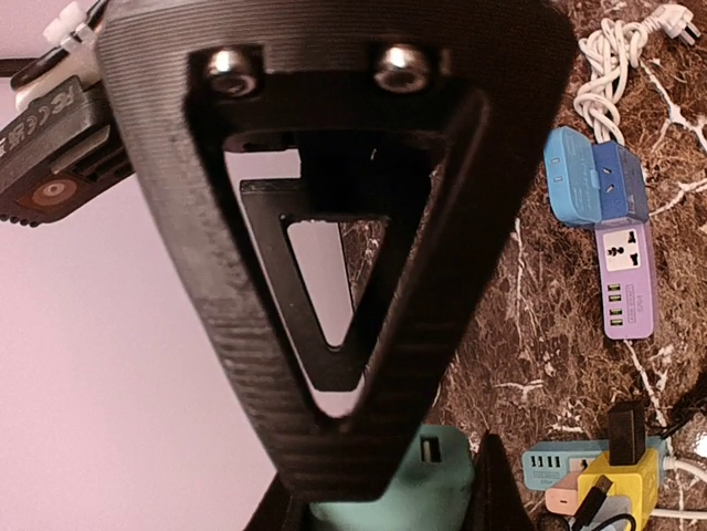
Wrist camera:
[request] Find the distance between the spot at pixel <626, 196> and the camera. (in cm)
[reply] 21.9 cm.
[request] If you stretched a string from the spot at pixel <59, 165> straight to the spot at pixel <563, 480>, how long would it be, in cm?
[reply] 42.5 cm.
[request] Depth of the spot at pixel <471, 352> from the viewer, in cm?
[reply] 46.5 cm.
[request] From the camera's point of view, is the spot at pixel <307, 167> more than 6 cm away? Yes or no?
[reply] Yes.
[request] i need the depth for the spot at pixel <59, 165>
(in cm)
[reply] 8.1 cm.
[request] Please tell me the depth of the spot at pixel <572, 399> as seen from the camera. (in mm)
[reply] 336 mm.
